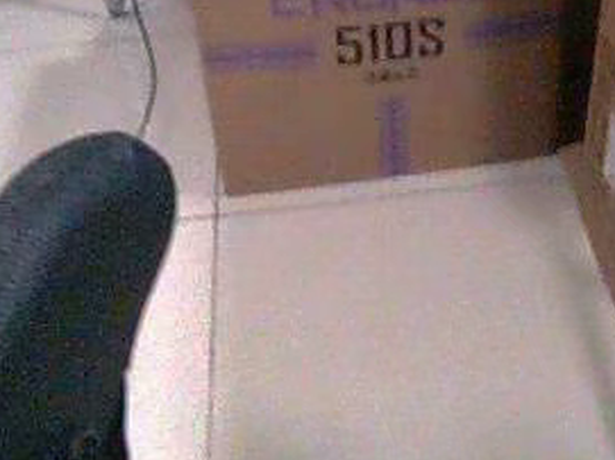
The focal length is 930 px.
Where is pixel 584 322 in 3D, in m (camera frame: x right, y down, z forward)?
(0.334, 0.112, 1.113)

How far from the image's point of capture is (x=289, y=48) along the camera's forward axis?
3.868ft

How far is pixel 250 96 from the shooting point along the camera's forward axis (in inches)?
48.14

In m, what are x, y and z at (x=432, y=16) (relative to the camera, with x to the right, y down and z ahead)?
(0.161, -0.275, 1.167)

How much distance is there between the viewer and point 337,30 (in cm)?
116.6

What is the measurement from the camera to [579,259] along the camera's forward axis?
3.888ft

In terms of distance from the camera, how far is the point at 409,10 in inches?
45.60

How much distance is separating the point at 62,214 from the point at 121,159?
0.041 feet

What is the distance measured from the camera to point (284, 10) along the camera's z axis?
1143 millimetres

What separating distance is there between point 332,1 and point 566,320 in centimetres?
48.6

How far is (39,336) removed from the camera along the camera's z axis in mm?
73

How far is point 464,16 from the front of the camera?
46.15 inches

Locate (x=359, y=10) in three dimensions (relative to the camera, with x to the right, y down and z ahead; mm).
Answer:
(66, -279, 1151)

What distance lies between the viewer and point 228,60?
1.19 m
